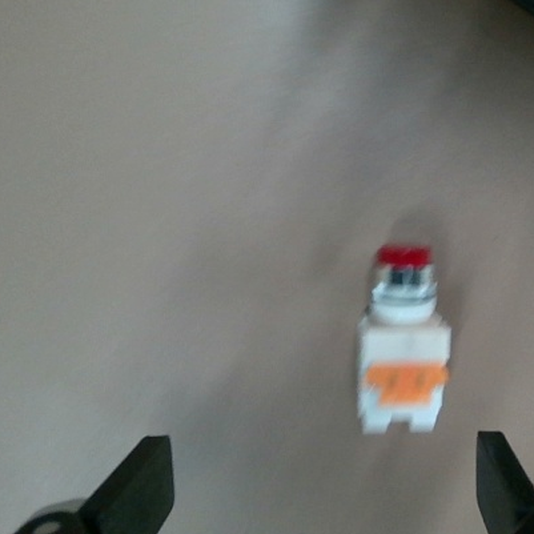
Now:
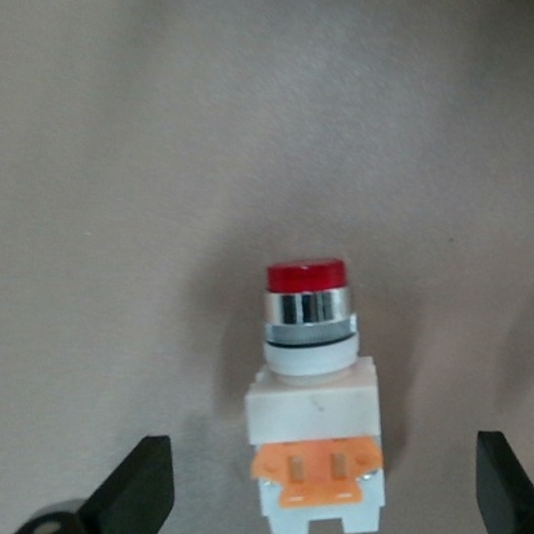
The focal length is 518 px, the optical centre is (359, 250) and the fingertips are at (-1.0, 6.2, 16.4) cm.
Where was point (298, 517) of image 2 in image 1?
[386, 415]
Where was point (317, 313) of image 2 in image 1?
[412, 281]
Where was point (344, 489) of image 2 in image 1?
[419, 397]
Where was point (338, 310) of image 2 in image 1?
[426, 280]
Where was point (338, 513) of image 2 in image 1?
[411, 414]
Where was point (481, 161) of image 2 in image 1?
[520, 188]
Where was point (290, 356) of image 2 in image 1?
[392, 305]
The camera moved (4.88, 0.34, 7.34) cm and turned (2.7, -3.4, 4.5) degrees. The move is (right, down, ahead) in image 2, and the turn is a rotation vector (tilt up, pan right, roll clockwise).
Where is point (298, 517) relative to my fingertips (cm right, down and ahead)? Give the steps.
Same point in image 1: (386, 415)
Lens distortion: small
Corrected for the turn = (386, 415) rotated by (-2.7, 3.4, -4.5) degrees = (432, 439)
Parallax in x = 432 − 298 = 134 px
Pixels from centre = 432 − 359 = 73 px
Depth = (focal length × move right − pixels from centre × move ahead) ÷ parallax = (518 × 4.88 − 73 × 7.34) ÷ 134 = (2527.84 − 535.82) ÷ 134 = 1992.02 ÷ 134 = 14.9 cm
Right of the camera = (x − centre x) × depth ÷ focal length = (298 − 359) × 14.9 ÷ 518 = -1.8 cm
Down from the camera = (y − centre y) × depth ÷ focal length = (517 − 250) × 14.9 ÷ 518 = 7.7 cm
From the fingertips = (right, down, depth) − fingertips = (-1.8, 7.7, 14.9) − (-1.0, 6.2, 16.4) = (-0.8, 1.5, -1.5) cm
Between the fingers? maybe
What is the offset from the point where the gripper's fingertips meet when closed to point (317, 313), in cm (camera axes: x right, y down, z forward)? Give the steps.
Same point in image 1: (412, 281)
Lens distortion: small
Corrected for the turn = (412, 281) rotated by (-2.7, 3.4, -4.5) degrees = (447, 300)
Parallax in x = 447 − 317 = 130 px
Pixels from centre = 447 − 359 = 88 px
Depth = (focal length × move right − pixels from centre × move ahead) ÷ parallax = (518 × 4.88 − 88 × 7.34) ÷ 130 = (2527.84 − 645.92) ÷ 130 = 1881.92 ÷ 130 = 14.5 cm
Right of the camera = (x − centre x) × depth ÷ focal length = (317 − 359) × 14.5 ÷ 518 = -1.2 cm
Down from the camera = (y − centre y) × depth ÷ focal length = (313 − 250) × 14.5 ÷ 518 = 1.8 cm
From the fingertips = (right, down, depth) − fingertips = (-1.2, 1.8, 14.5) − (-1.0, 6.2, 16.4) = (-0.2, -4.4, -1.9) cm
Between the fingers? no
